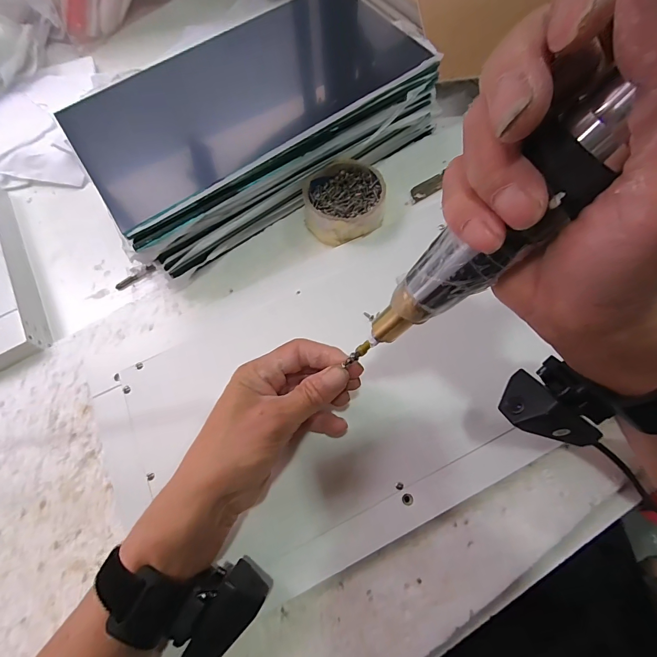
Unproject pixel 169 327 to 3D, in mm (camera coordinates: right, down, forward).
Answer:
(-161, -1, 361)

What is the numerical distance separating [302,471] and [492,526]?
0.158 metres

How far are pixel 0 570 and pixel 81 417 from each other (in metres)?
0.127

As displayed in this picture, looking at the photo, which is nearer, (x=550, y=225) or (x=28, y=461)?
(x=550, y=225)

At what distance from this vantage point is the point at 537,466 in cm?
30.2

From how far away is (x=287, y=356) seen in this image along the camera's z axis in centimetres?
26.2

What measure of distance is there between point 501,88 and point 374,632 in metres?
0.335

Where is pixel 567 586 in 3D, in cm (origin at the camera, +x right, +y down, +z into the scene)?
(23.0, 24.8, 34.4)

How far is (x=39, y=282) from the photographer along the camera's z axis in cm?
41.1

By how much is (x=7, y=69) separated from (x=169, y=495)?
25.29 inches

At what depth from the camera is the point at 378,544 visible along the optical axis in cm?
27.4

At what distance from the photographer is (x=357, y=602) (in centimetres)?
27.0

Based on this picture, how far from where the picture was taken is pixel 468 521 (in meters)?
0.287

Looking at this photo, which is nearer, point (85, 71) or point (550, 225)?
point (550, 225)

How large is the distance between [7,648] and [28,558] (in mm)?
59

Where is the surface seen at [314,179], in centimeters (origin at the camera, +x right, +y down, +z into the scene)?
(-1.5, -15.8, 37.8)

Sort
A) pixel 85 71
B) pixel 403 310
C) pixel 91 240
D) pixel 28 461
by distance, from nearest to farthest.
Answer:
pixel 403 310 → pixel 28 461 → pixel 91 240 → pixel 85 71

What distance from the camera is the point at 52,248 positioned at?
43.4 cm

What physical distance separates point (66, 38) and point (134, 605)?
2.529ft

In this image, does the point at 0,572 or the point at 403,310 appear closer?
the point at 403,310

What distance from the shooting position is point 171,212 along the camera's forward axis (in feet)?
1.052

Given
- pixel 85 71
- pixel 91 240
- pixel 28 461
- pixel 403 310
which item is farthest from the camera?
pixel 85 71

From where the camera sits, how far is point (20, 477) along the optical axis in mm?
315
